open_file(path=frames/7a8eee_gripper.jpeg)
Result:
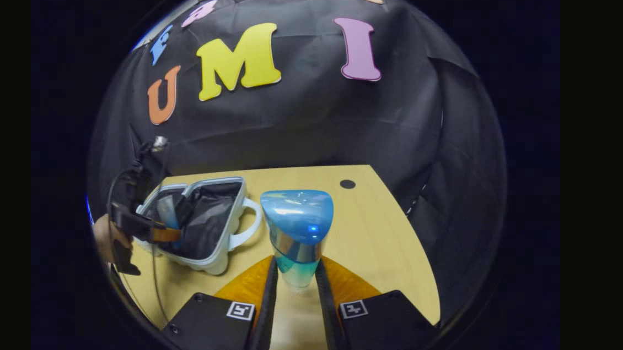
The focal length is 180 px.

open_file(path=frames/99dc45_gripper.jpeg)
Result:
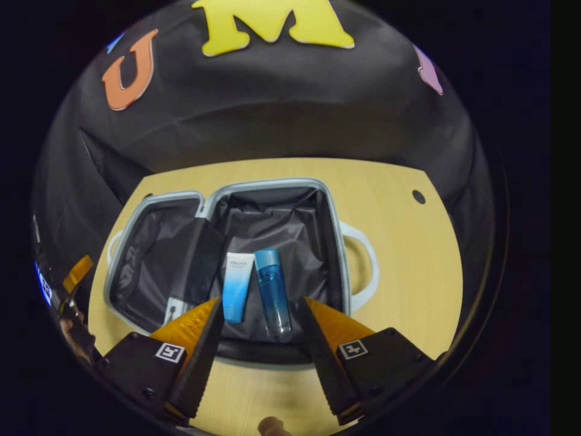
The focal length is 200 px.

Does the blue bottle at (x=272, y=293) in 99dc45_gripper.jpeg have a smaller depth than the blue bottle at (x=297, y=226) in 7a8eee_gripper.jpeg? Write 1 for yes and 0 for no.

0

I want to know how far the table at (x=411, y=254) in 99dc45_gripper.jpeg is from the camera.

366 mm

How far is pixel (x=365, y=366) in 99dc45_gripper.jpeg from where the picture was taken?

54 mm

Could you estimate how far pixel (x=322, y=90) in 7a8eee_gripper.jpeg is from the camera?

606 mm

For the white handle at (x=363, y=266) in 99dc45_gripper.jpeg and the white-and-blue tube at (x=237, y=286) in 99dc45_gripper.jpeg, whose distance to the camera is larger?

the white handle

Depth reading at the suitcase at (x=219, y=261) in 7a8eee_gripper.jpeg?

296 mm

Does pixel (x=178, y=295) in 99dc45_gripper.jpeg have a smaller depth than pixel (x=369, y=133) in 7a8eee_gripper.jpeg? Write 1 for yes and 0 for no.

1

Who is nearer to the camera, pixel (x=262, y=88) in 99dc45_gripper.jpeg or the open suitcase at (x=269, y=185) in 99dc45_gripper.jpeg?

the open suitcase at (x=269, y=185) in 99dc45_gripper.jpeg

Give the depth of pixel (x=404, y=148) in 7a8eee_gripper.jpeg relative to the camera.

758 mm

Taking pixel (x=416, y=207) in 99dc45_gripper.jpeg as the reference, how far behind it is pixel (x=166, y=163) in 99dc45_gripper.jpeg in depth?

164 mm

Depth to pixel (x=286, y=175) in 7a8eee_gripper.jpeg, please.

699 mm

